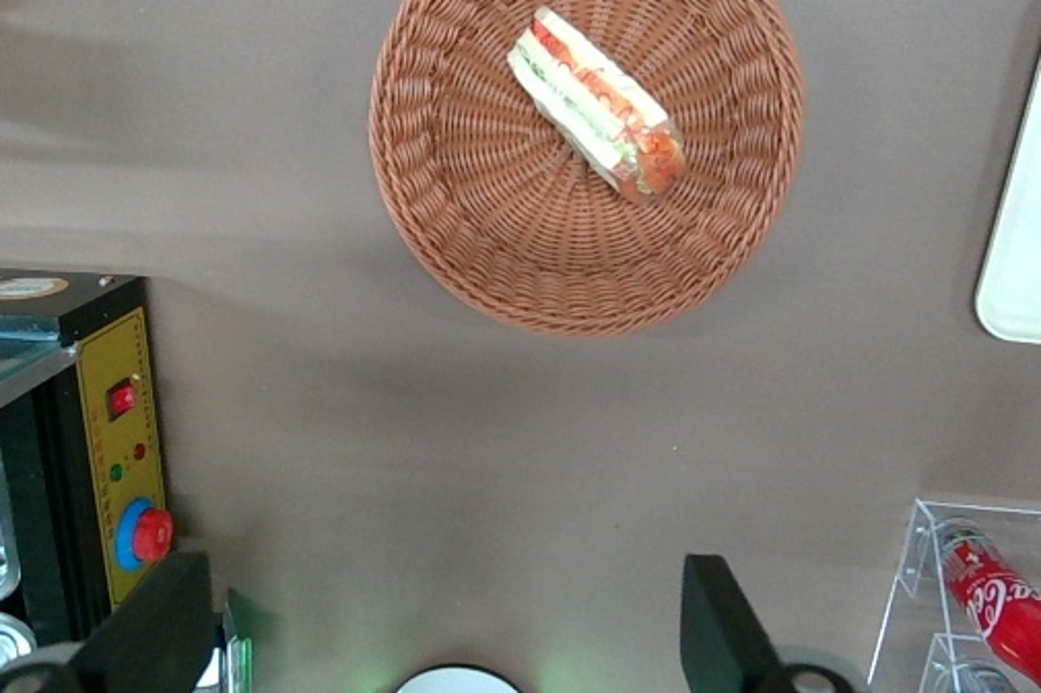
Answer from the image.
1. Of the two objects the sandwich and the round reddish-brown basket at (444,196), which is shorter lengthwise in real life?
sandwich
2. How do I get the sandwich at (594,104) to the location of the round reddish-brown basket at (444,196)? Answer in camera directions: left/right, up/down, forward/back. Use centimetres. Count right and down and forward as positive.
-10.1, +4.1, +10.9
